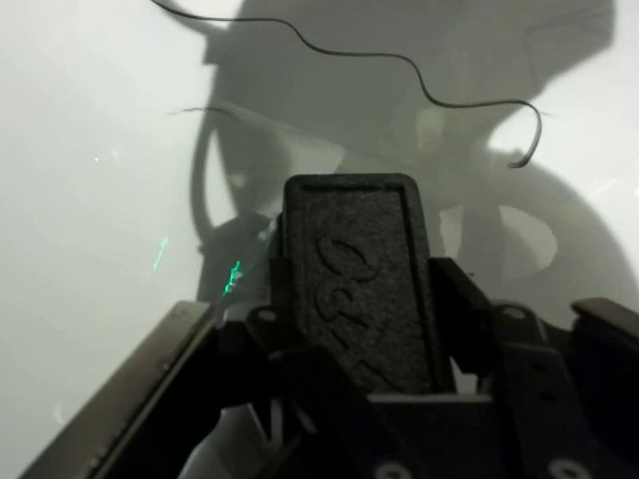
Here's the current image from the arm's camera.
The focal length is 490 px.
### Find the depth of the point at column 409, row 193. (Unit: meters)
Estimated at 0.171 meters.

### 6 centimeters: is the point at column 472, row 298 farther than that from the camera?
Yes.

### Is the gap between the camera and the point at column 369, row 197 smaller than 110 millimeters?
No.

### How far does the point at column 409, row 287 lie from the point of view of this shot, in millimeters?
About 156 millimeters from the camera.

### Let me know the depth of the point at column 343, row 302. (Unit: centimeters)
It's 15.2 centimeters away.

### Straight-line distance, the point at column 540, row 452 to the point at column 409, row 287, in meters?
My estimate is 0.081 meters.

